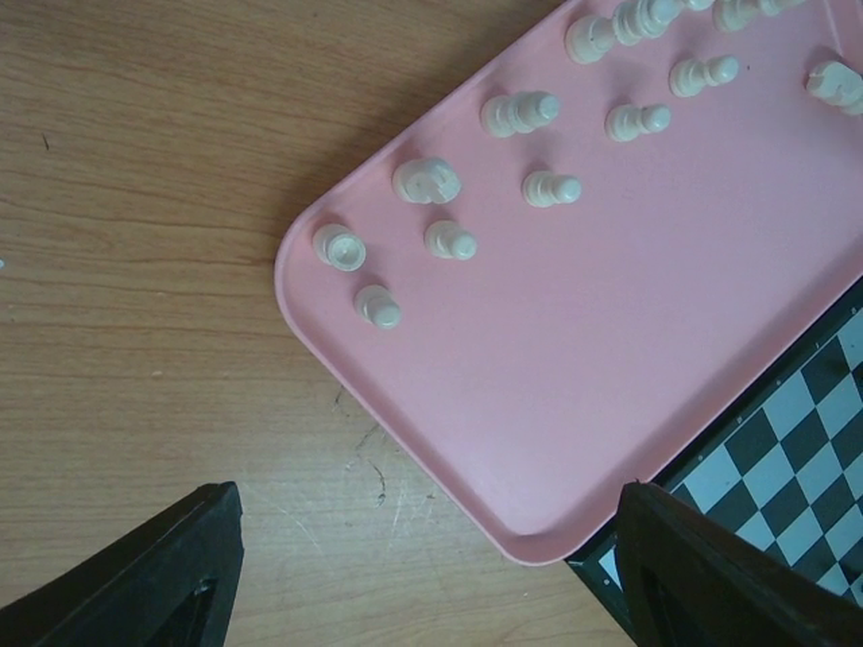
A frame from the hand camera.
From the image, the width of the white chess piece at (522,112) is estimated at 1.4 centimetres.
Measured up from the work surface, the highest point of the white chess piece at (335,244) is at 3.3 centimetres.
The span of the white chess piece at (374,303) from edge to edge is 1.3 centimetres.
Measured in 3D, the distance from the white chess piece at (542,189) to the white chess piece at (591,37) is 6.3 centimetres.
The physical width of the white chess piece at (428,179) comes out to 1.6 centimetres.
